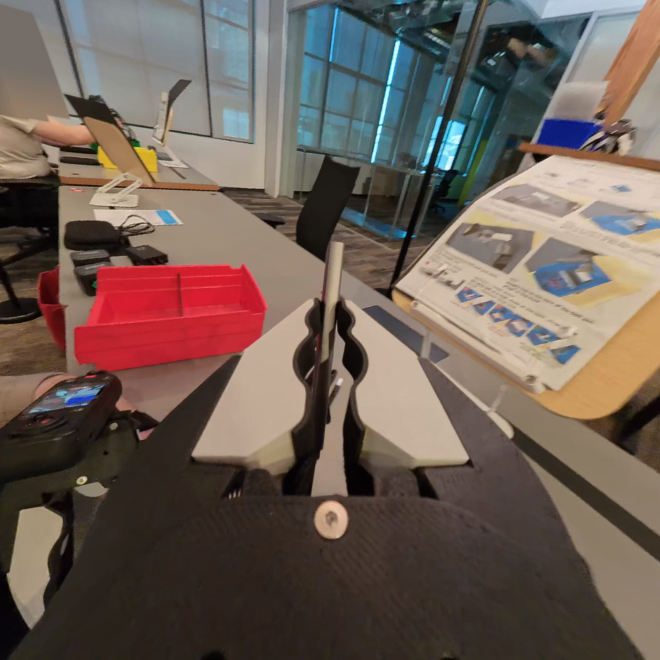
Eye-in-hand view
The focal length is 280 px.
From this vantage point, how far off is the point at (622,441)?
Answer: Approximately 1.49 meters.
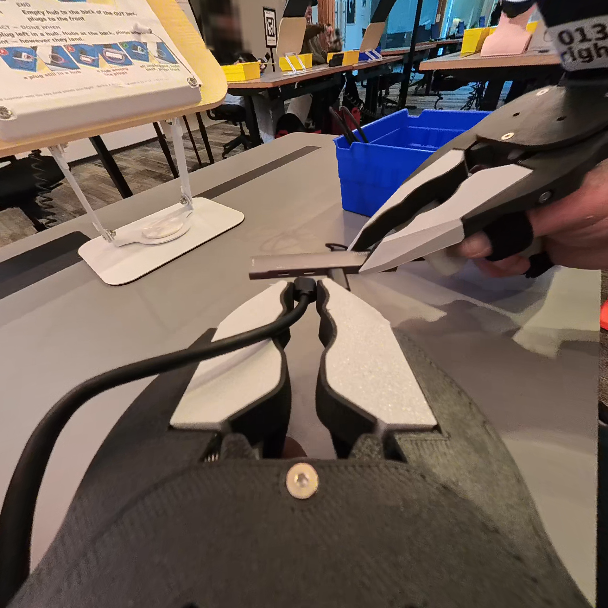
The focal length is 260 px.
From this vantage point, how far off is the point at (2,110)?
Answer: Approximately 0.22 meters.
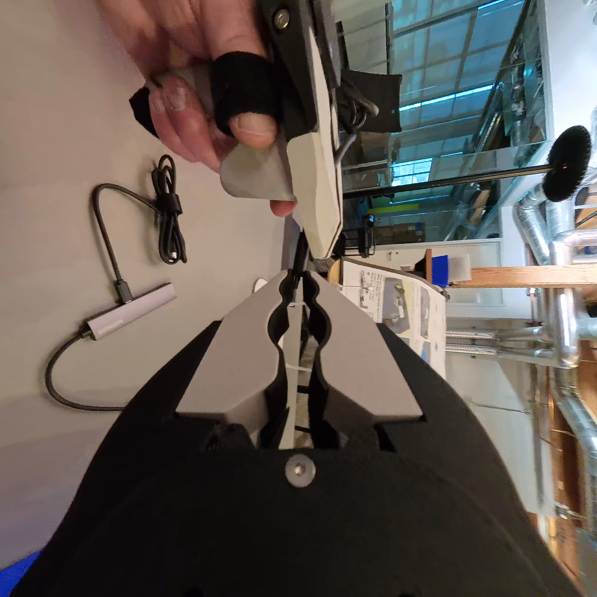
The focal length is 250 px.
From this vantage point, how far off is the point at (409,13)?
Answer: Approximately 3.96 meters.
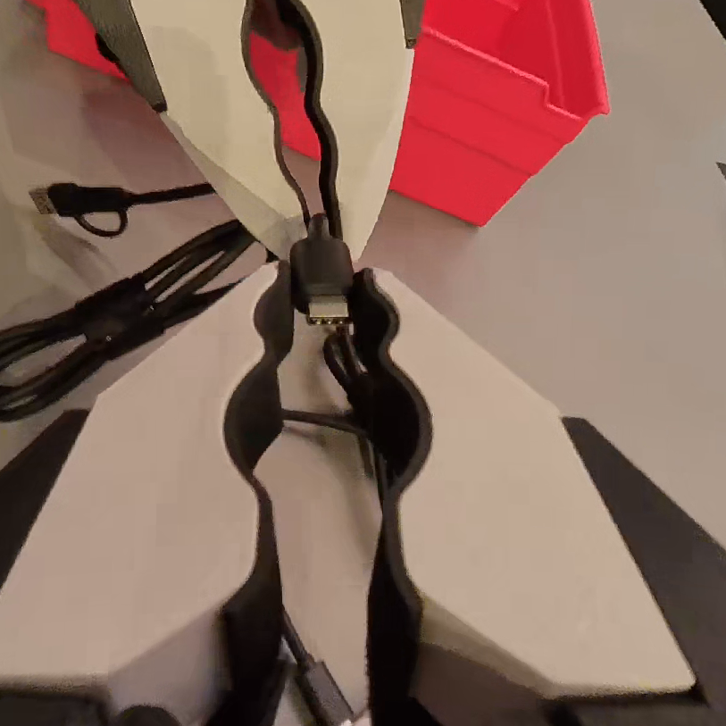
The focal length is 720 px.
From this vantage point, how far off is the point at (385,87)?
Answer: Approximately 0.17 meters.
